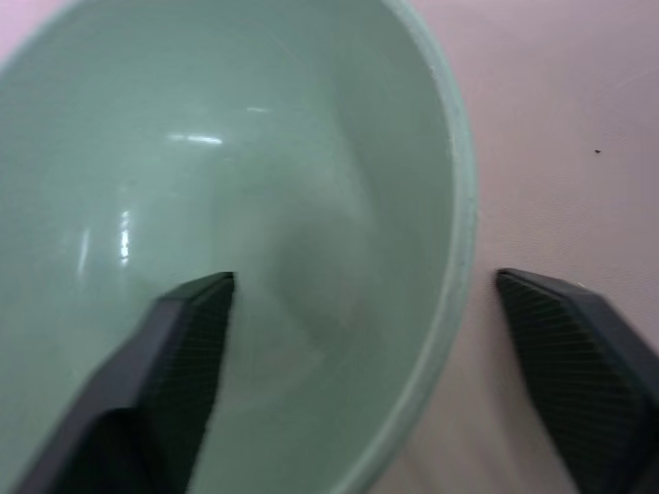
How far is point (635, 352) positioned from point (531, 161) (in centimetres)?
5.8

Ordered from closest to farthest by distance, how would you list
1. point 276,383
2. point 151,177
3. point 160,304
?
point 160,304 → point 276,383 → point 151,177

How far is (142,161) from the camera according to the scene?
0.136 metres

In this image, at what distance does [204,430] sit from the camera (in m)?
0.077

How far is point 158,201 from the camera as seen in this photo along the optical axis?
5.24 inches

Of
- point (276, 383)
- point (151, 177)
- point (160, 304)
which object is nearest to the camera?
point (160, 304)

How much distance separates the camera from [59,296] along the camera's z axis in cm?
12.5

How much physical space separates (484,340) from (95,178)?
0.126m

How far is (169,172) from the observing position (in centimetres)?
13.5

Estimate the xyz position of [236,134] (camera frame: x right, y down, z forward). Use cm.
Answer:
(-3.0, -3.7, 13.0)

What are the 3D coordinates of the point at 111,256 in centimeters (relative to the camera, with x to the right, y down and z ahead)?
(-7.0, 0.2, 13.0)

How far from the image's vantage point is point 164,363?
0.209 feet

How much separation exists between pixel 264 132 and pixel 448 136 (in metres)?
0.063

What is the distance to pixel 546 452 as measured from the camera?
3.26 inches

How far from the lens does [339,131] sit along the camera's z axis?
11.2cm

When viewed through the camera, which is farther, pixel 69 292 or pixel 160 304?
pixel 69 292

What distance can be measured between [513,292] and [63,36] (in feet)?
0.484

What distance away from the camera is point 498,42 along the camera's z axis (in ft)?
0.412

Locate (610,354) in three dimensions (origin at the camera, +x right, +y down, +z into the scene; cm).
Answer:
(4.4, 1.7, 6.3)

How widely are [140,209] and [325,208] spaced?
6.3cm

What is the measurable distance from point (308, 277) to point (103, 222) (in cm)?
7.2

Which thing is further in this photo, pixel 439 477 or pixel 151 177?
pixel 151 177
